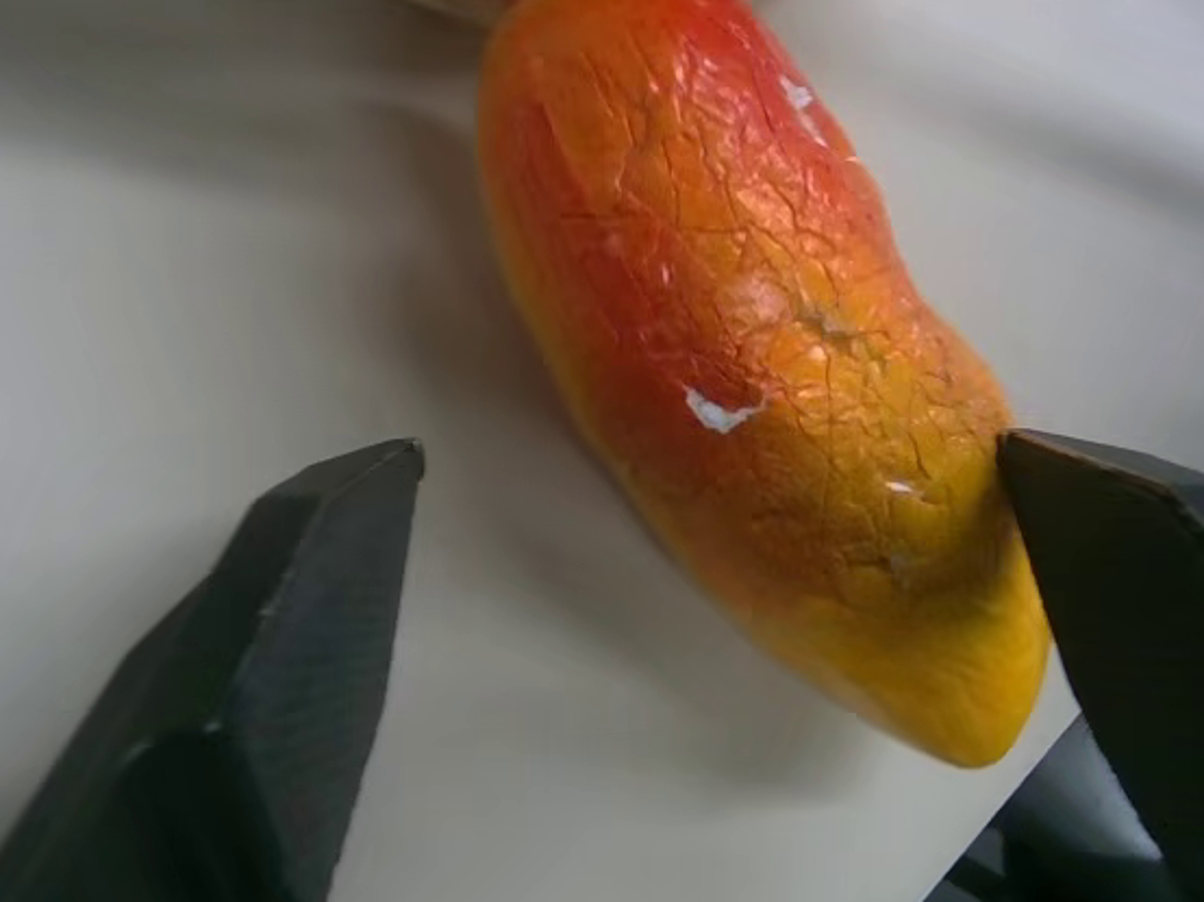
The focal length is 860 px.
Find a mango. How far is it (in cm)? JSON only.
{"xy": [755, 337], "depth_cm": 8.9}
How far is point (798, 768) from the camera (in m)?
0.14
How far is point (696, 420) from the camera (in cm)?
8.9
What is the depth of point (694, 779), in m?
0.13
